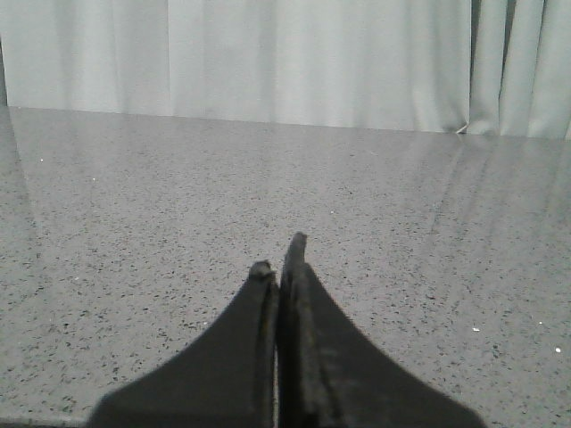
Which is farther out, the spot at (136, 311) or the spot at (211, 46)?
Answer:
The spot at (211, 46)
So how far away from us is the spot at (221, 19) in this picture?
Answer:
721 mm
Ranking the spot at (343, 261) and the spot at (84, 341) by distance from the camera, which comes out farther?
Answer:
The spot at (343, 261)
